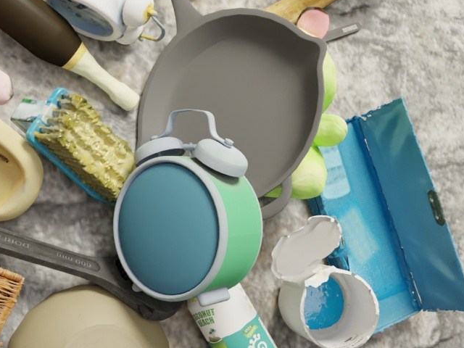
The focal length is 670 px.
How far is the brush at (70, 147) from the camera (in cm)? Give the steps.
Opposite edges: (17, 106), (118, 192)
Actual size across the view: about 12.1 cm
Apparent size = sqrt((118 - 17)^2 + (192 - 106)^2) = 133 px
Depth = focal length * actual size / apparent size = 670 * 12.1 / 133 = 61.0 cm
